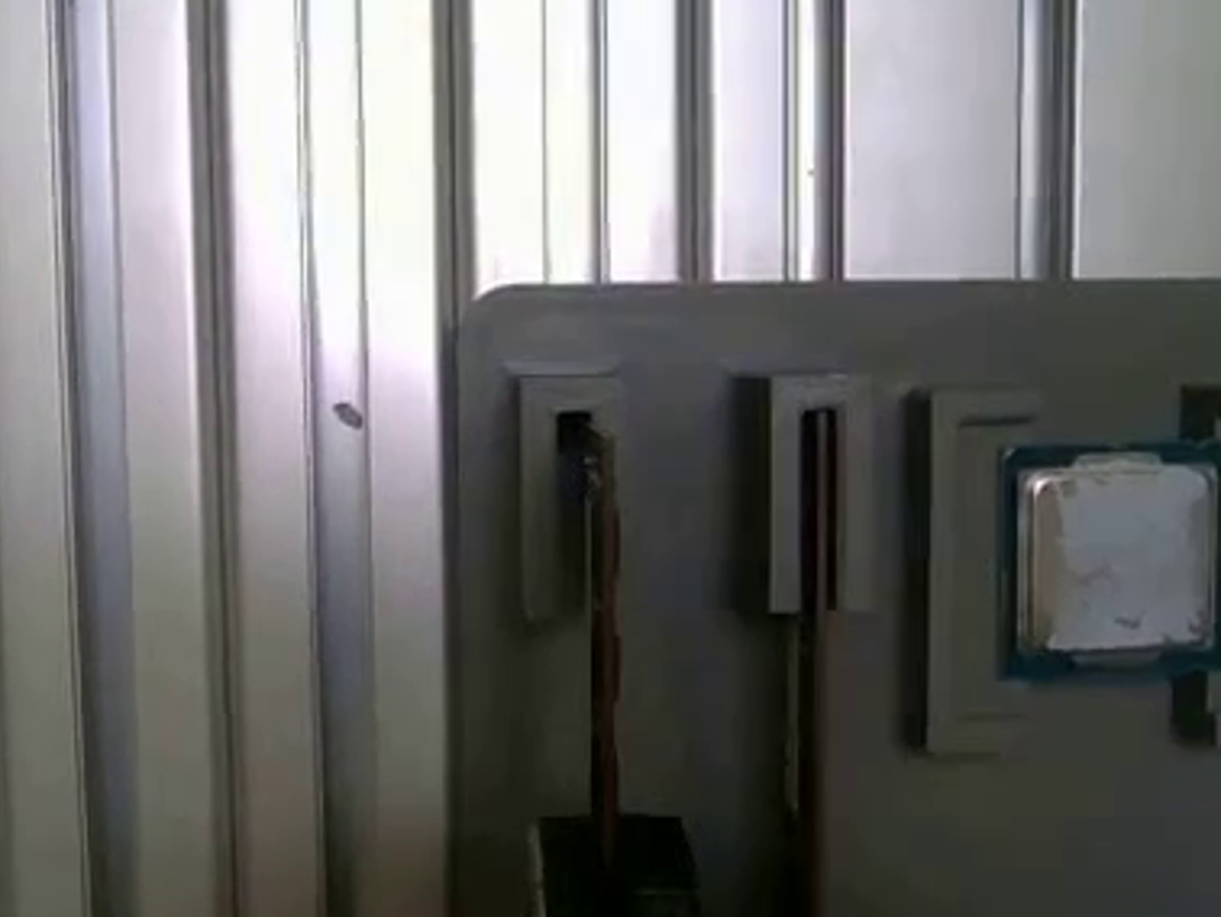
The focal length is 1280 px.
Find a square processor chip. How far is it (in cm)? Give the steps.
Location: (1116, 592)
Opposite edges: (1114, 447), (1114, 676)
Span in pixels = 676 - 447 = 229 px
True span ≈ 3.7 cm
Distance from the camera = focal length × true span / span in pixels = 1280 × 3.7 / 229 = 20.7 cm
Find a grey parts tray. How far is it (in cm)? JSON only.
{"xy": [1193, 844], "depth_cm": 21.3}
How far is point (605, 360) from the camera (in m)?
0.201
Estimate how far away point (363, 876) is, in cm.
21.6
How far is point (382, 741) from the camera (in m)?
0.213
